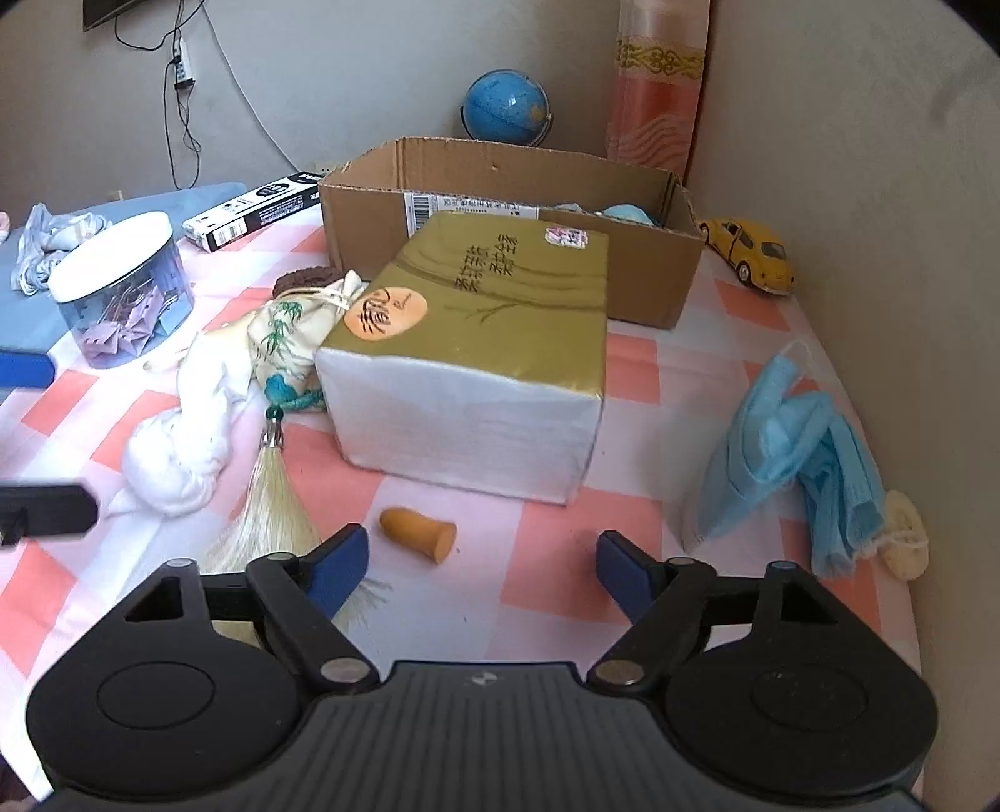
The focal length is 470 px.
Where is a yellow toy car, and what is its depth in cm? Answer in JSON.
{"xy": [750, 249], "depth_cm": 31.2}
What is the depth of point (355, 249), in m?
0.265
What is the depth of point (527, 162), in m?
0.321
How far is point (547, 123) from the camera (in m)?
0.900
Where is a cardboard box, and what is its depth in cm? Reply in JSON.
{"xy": [500, 207], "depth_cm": 22.8}
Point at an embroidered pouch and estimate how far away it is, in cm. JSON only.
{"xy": [288, 330], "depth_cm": 18.9}
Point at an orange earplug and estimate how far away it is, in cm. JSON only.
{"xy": [419, 533], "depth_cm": 15.3}
